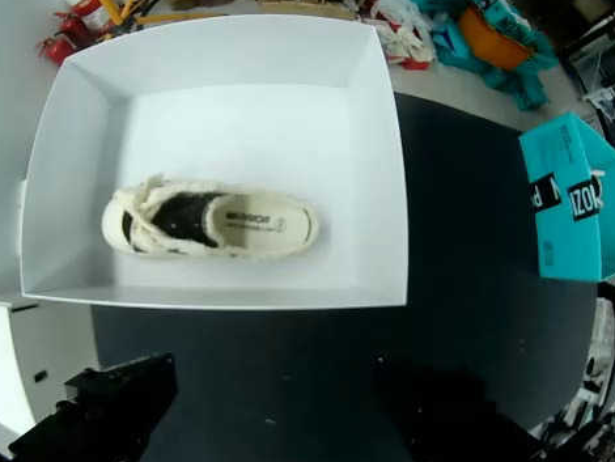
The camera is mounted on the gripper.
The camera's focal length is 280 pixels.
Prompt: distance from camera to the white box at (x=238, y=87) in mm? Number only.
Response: 357

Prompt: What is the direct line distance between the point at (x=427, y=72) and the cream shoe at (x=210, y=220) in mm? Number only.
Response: 1616

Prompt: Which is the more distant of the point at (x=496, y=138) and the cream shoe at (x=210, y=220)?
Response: point at (x=496, y=138)

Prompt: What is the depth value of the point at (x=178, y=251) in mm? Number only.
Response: 249

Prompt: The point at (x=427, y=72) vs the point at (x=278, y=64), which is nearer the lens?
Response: point at (x=278, y=64)

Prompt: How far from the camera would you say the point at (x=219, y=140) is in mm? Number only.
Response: 345

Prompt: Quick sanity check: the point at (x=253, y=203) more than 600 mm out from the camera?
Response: no

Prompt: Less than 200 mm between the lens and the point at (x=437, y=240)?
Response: no

